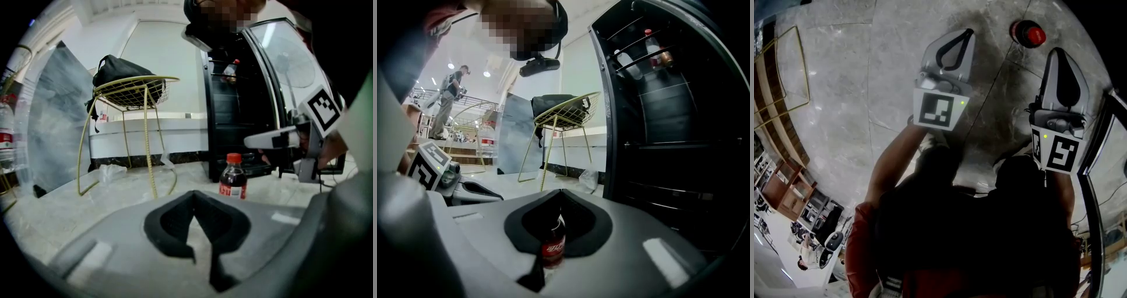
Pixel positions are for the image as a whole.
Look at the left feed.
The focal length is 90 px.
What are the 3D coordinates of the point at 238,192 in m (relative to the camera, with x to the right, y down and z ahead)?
(0.096, 0.089, 0.148)

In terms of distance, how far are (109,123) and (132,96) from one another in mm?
402

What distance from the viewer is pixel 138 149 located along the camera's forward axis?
61.8 centimetres

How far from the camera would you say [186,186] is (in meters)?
0.35

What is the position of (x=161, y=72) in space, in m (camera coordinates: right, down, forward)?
(-0.333, -0.890, 0.834)

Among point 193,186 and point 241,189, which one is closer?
point 241,189

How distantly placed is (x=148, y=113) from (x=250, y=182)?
0.94m

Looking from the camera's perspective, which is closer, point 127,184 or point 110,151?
point 127,184

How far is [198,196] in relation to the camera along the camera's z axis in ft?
0.30

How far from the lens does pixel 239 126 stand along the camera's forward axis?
47.7 centimetres

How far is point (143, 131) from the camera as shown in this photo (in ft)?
2.04

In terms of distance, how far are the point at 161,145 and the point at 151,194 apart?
0.43 meters

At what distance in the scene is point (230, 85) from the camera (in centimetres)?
59.9

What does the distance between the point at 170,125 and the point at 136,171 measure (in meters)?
0.42

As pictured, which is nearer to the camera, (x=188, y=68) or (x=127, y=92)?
(x=127, y=92)

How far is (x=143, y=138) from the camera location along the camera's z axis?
2.051 feet

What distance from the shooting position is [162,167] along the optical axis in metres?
0.62

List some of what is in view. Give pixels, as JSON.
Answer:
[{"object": "gold wire chair", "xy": [131, 93]}, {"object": "black bag", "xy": [126, 70]}]
